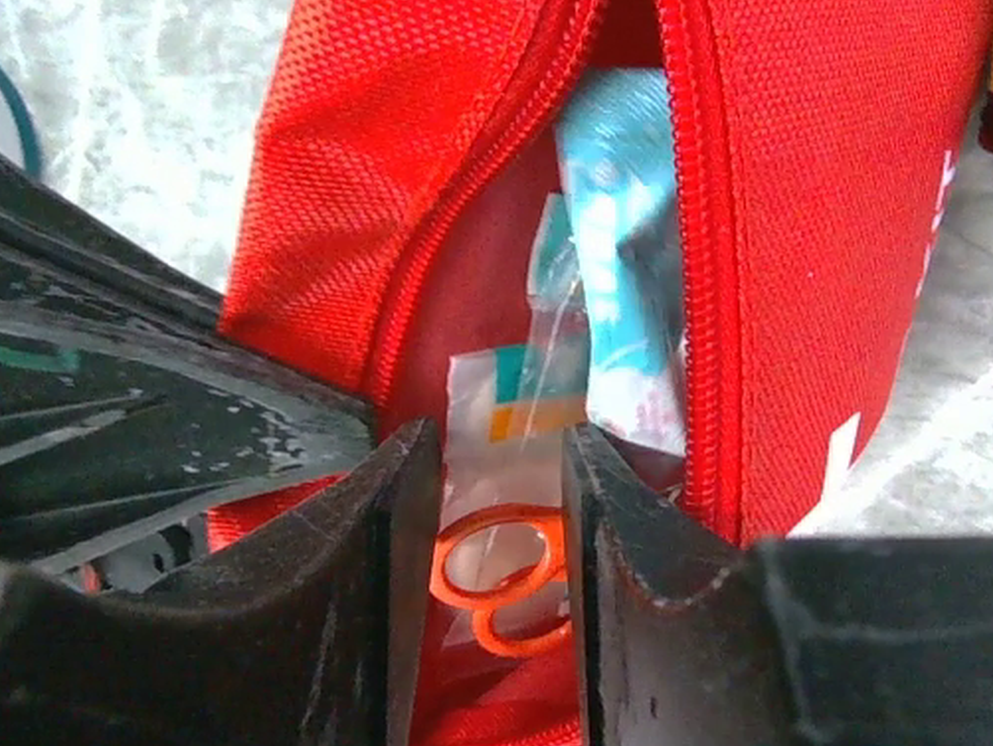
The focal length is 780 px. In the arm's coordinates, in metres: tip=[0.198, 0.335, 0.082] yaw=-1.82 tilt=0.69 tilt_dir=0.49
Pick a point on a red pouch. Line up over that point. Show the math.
Red pouch: pixel (813, 18)
Where the gripper would land: (514, 426)
Gap right in the image ≈ 0.045 m
Gap up in the image ≈ 0.073 m
Image right, in the arm's axes = (cos(yaw), sin(yaw)) = (cos(-1.82), sin(-1.82)) = (-0.247, -0.969)
Image up, in the arm's axes = (-sin(yaw), cos(yaw)) = (0.969, -0.247)
Move = gap right × image right + gap up × image up = 0.045 × (-0.247, -0.969) + 0.073 × (0.969, -0.247) = (0.060, -0.062) m
Target = tip + move = (0.198, 0.335) + (0.060, -0.062) = (0.258, 0.273) m
Distance to move = √(0.060² + (-0.062)²) = 0.086 m
Lined up to begin with (within 0.02 m)? 0.086 ≥ 0.02, so no
